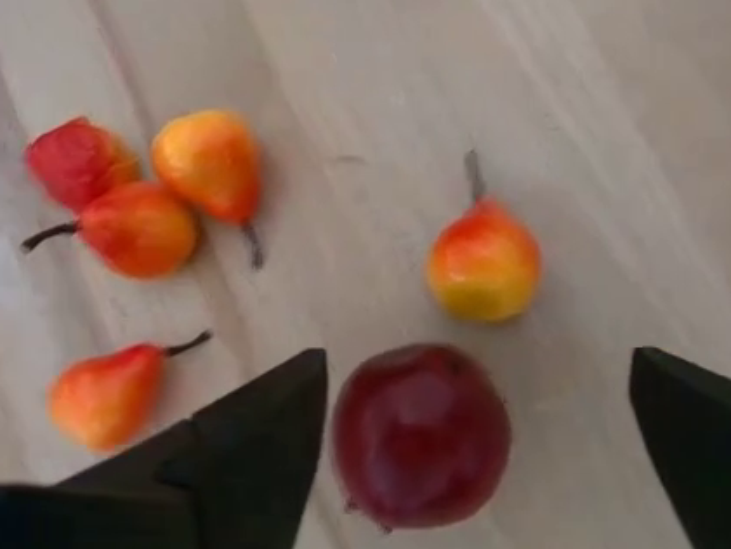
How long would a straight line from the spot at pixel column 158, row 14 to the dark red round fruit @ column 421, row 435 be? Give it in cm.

17.2 cm

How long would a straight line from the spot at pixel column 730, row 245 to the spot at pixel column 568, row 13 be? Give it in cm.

8.6 cm

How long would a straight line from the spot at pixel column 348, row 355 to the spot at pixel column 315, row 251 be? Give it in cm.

3.5 cm

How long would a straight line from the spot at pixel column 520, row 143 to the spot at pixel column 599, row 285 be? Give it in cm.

5.0 cm

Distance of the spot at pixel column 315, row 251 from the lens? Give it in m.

0.185 m

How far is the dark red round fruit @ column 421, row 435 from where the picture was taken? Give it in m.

0.131 m

